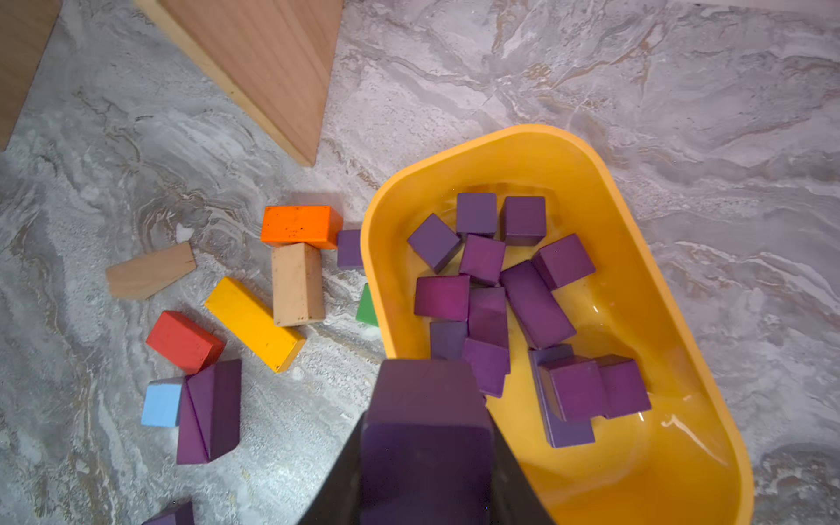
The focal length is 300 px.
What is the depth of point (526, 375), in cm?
22.3
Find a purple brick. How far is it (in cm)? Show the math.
Pixel: (544, 321)
Edges: (516, 315), (552, 295)
Span in pixels = √((552 - 516)² + (315 - 295)²) = 41 px
Actual span ≈ 3.0 cm
Depth = focal length · actual span / span in pixels = 300 · 3.0 / 41 = 22.0 cm
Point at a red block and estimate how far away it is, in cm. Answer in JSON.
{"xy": [179, 340], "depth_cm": 25.3}
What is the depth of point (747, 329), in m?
0.214
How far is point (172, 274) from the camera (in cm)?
27.5
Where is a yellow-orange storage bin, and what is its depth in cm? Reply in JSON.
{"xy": [663, 467], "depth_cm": 18.9}
